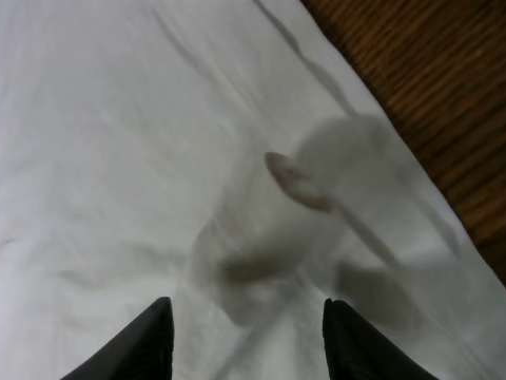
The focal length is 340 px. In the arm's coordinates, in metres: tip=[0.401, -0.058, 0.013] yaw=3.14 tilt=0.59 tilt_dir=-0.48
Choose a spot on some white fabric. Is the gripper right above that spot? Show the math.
White fabric: pixel (113, 206)
Where the gripper would land: (293, 282)
Gap right in the picture ~ -0.093 m
Gap up in the picture ~ 0.015 m
Picture right, in the arm's axes = (cos(yaw), sin(yaw)) = (cos(3.14), sin(3.14)) = (-1.000, 0.002)
Picture up, in the arm's axes = (-sin(yaw), cos(yaw)) = (-0.002, -1.000)
Move = gap right * picture right + gap up * picture up = -0.093 * (-1.000, 0.002) + 0.015 * (-0.002, -1.000) = (0.093, -0.015) m
Goal = tip + move = (0.401, -0.058) + (0.093, -0.015) = (0.494, -0.073) m
Length of the move = sqrt(0.093**2 + (-0.015)**2) = 0.094 m
Lined up (within 0.02 m)? 0.094 >= 0.02, so no
